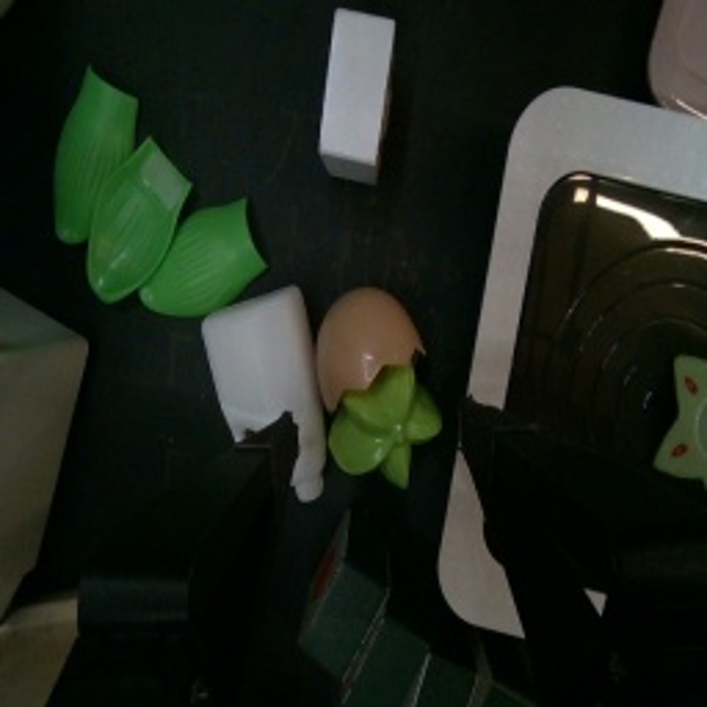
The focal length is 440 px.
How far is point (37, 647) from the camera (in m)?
0.187
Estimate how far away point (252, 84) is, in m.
0.179
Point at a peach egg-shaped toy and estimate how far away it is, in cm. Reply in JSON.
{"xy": [368, 338], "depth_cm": 15.9}
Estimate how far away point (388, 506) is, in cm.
19.9
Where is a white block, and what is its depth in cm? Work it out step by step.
Location: (360, 89)
Endpoints: (324, 93), (387, 100)
Size in pixels = √((387 - 324)² + (100 - 93)²) = 63 px
Real size ≈ 2.1 cm
Depth = focal length × real size / size in pixels = 440 × 2.1 / 63 = 14.7 cm
